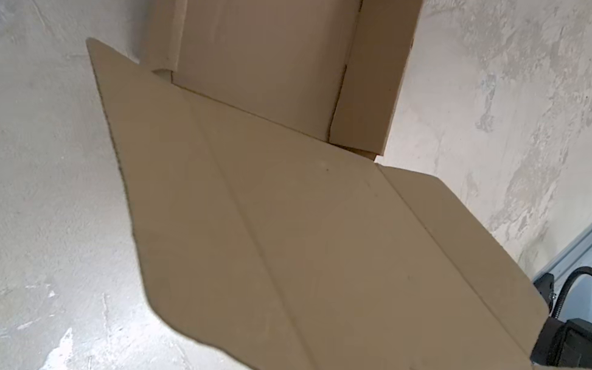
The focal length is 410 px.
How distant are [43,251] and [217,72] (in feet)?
0.45

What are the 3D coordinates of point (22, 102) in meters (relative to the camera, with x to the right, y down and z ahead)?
(-0.136, -0.037, 0.221)

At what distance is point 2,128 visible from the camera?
0.714 ft

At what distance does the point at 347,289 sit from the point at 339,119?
18.6 centimetres

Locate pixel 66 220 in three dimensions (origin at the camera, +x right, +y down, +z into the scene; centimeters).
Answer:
(-12.8, 2.0, 23.7)

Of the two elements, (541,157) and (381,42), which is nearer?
(381,42)

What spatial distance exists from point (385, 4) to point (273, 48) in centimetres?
8.8

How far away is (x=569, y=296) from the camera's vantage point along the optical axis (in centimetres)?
63.6

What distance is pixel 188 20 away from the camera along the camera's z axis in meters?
0.25

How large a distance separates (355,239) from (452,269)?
62 mm

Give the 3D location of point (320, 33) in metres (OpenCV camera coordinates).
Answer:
(0.019, -0.098, 0.304)

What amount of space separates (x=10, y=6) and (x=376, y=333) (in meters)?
0.22

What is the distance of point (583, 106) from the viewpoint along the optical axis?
55.7 centimetres

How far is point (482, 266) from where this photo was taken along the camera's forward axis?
0.23 m

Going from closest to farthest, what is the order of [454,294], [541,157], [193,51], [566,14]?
[454,294], [193,51], [566,14], [541,157]

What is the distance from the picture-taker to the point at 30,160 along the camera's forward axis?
0.23 metres

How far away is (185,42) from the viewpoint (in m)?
0.25

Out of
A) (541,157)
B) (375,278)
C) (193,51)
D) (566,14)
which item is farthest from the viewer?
(541,157)

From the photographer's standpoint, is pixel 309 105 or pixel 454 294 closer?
pixel 454 294

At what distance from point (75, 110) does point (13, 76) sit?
0.094 feet

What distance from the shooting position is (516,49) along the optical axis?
0.45 meters

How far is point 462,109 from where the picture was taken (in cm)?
41.2

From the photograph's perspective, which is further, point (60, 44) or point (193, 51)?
point (193, 51)
